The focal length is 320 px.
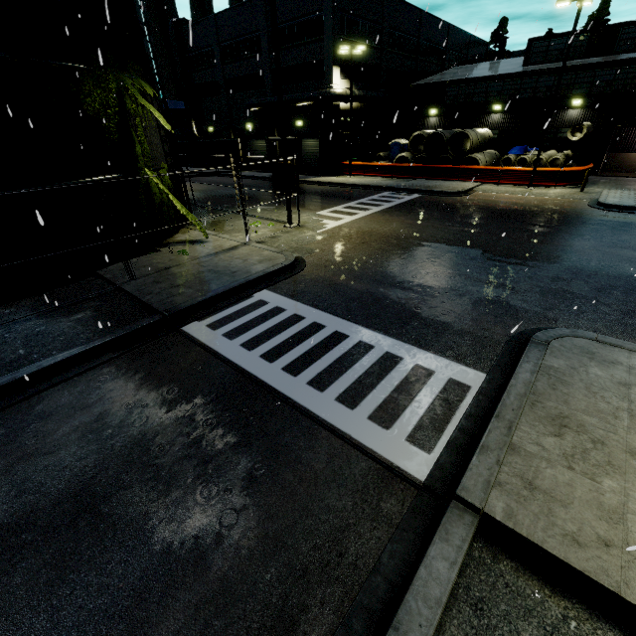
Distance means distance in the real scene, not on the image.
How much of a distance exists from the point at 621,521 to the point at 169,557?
206 inches

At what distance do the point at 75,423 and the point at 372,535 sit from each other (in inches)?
205

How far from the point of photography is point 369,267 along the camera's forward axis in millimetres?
11211

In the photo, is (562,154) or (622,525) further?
(562,154)

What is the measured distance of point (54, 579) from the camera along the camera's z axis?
3572 mm

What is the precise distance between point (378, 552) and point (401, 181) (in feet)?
95.1

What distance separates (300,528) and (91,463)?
3366mm

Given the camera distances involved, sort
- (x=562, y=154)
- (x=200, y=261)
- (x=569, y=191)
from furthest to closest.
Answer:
(x=562, y=154), (x=569, y=191), (x=200, y=261)

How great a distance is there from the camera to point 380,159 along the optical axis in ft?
117

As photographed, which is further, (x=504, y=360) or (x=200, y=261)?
(x=200, y=261)

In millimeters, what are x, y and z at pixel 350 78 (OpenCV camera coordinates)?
(2796, -20777, 27531)

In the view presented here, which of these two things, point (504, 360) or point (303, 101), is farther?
point (303, 101)

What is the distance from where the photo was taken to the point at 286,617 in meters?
3.22

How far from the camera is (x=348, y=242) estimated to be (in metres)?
13.7

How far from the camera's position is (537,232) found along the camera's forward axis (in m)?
14.1

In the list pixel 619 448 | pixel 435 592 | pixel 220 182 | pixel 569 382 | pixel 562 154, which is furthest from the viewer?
pixel 220 182

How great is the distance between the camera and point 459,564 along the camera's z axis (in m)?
3.32

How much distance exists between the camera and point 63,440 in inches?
206

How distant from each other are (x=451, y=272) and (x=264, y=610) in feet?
32.6

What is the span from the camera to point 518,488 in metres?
4.01

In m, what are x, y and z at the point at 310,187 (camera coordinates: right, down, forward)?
(-0.64, -11.31, 27.52)

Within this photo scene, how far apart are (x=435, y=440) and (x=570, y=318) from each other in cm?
564

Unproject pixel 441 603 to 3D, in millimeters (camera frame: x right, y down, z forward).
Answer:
(1187, 2741, 3051)
